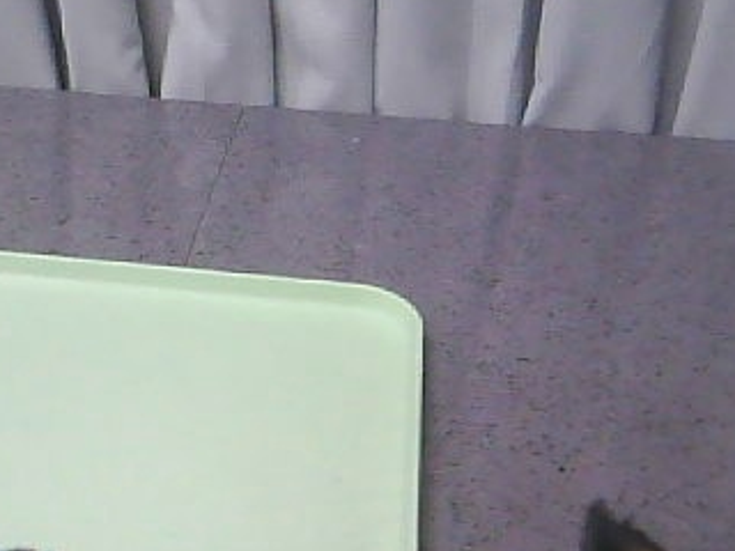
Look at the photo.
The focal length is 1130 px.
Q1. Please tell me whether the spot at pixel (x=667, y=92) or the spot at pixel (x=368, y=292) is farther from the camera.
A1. spot at pixel (x=667, y=92)

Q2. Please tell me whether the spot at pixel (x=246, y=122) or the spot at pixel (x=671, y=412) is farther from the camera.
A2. spot at pixel (x=246, y=122)

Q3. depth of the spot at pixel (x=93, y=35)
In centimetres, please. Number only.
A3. 77

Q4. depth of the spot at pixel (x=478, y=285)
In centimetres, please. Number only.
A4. 60

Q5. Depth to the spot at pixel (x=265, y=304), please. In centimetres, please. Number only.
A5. 56

